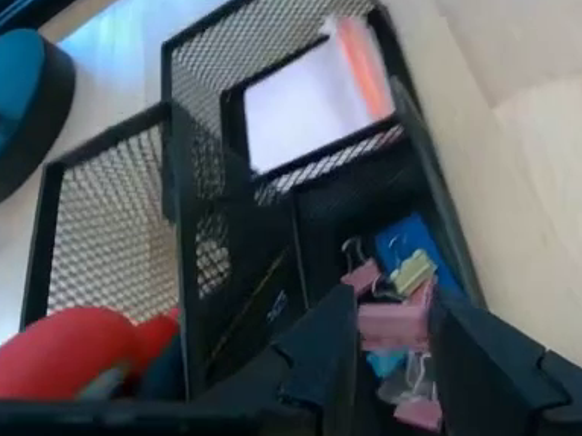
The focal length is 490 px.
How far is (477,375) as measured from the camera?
7.1cm

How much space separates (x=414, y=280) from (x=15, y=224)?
0.965 ft

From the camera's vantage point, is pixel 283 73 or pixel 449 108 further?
pixel 283 73

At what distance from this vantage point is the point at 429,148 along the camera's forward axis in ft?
0.662

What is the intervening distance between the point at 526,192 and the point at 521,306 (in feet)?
0.145

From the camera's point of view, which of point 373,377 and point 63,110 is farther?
point 63,110

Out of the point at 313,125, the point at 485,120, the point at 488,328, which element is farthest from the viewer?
the point at 313,125

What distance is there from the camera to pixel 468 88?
20.9cm

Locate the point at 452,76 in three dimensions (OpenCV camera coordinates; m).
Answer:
(0.073, -0.064, 0.216)

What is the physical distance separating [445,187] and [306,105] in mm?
93

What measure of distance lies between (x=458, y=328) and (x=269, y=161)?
0.186 metres

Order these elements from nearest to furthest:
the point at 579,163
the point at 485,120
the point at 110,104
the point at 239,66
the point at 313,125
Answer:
the point at 579,163
the point at 485,120
the point at 313,125
the point at 239,66
the point at 110,104

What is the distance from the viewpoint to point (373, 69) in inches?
9.37

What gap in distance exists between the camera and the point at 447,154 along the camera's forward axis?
203mm

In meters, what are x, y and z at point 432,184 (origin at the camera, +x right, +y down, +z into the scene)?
(0.057, -0.013, 0.192)

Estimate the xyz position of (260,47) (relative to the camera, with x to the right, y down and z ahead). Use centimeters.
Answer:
(-1.7, -9.8, 28.6)

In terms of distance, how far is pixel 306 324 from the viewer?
83 mm

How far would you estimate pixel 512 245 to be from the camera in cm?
17.5

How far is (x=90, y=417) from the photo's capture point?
0.037m

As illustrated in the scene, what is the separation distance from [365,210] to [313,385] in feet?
0.497

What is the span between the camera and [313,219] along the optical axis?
0.221m

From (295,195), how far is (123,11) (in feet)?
0.847

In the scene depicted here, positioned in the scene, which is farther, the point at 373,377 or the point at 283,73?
the point at 283,73
